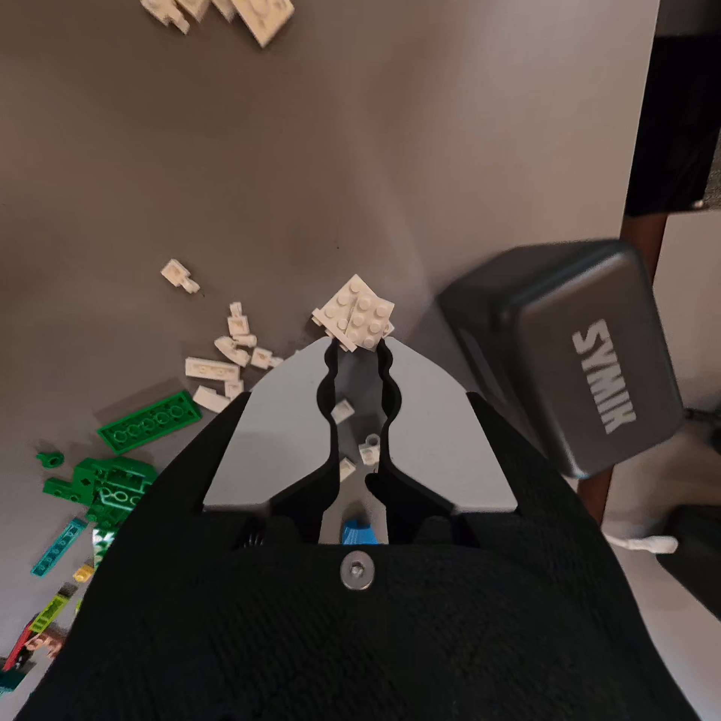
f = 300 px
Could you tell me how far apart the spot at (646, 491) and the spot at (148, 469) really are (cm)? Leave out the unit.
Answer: 29.1
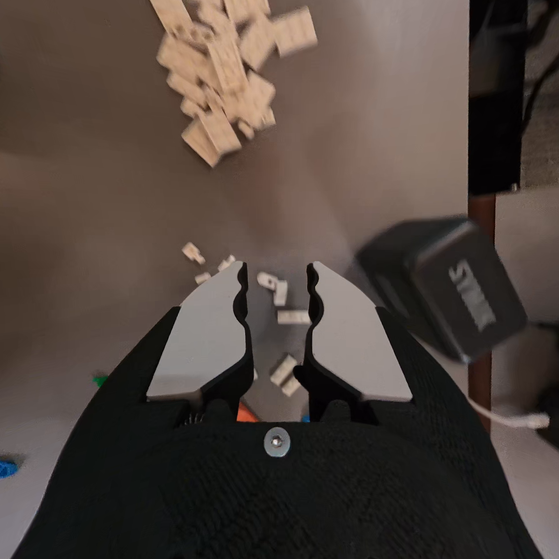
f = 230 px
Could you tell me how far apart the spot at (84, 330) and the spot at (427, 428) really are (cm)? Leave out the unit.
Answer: 21.0
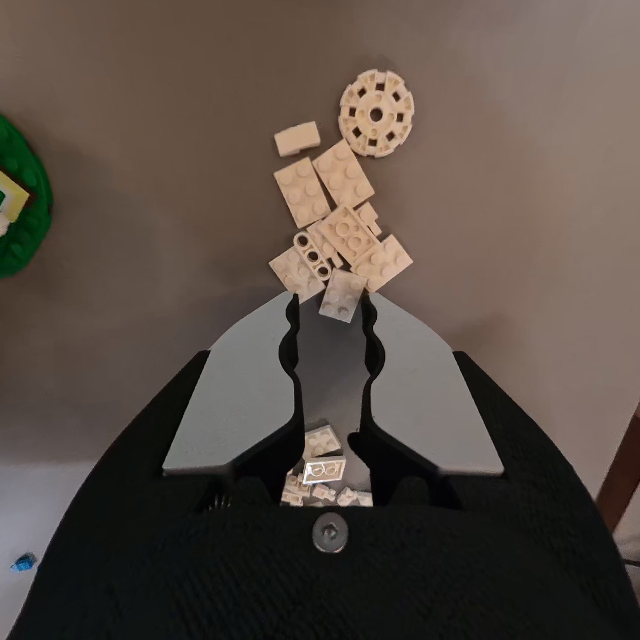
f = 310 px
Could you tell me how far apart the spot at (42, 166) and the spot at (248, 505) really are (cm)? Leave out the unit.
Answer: 16.5
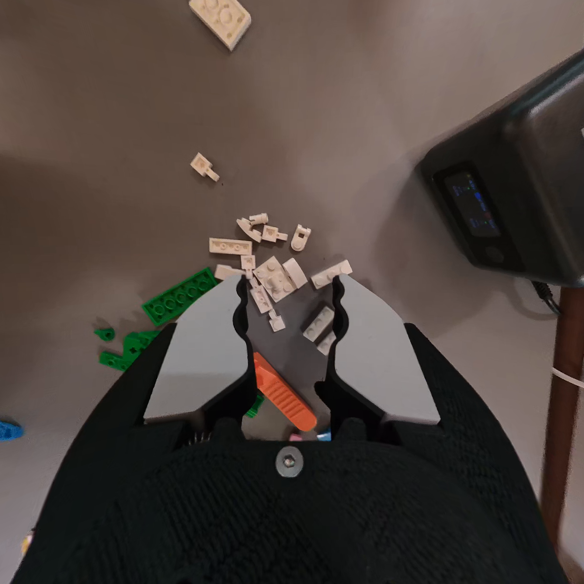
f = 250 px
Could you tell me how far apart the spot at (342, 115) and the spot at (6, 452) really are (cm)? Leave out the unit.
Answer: 32.2
